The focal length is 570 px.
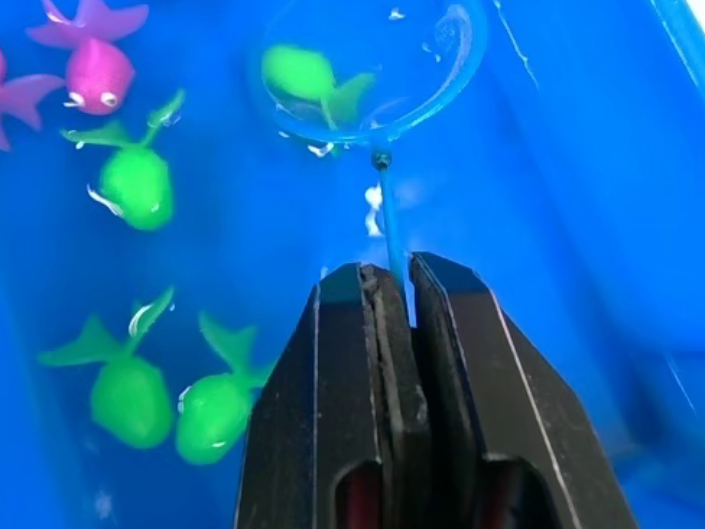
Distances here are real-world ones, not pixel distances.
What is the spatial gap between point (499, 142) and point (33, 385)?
5.78 inches

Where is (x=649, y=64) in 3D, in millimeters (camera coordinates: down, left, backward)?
(-45, -67, -125)

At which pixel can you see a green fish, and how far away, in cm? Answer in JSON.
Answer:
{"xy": [299, 77], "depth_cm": 16.0}

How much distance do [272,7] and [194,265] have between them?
0.280 ft

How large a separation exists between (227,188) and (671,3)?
0.396ft

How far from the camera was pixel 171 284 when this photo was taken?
160 mm

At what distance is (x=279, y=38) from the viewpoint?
6.78 inches

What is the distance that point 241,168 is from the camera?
0.17 m

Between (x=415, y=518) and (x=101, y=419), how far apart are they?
10.9 centimetres

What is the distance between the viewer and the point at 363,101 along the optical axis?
0.16 meters

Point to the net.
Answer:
[370,57]

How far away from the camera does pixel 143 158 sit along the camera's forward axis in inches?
6.27

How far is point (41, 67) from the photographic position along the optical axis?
0.17 meters

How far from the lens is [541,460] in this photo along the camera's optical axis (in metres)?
0.06

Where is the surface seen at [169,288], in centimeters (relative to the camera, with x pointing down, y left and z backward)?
(0.6, 5.1, -15.9)

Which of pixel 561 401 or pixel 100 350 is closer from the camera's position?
pixel 561 401

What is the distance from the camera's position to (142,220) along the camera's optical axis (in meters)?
0.16

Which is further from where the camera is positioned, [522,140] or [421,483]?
[522,140]

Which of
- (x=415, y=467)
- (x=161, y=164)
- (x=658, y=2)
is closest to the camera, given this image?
(x=415, y=467)
